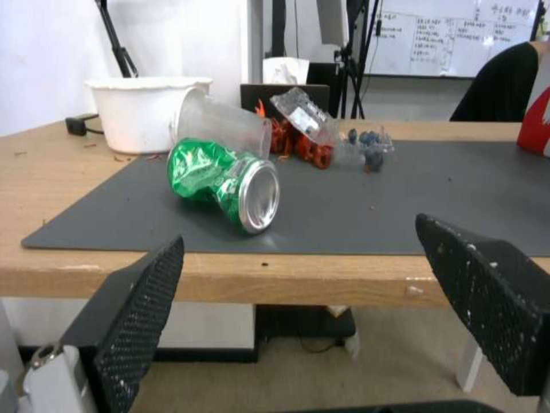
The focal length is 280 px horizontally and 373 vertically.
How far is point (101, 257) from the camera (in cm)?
24.3
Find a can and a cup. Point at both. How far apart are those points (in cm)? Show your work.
Can: at (226, 183), depth ≈ 26.5 cm
Cup: at (221, 123), depth ≈ 42.5 cm
Offset across the image ≈ 8.7 cm
Depth offset = 42.5 - 26.5 = 16.0 cm
Distance = √(offset across the image² + depth offset²) = √(8.7² + 16.0²) = 18.2 cm
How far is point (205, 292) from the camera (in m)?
0.232
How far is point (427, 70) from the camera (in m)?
2.437
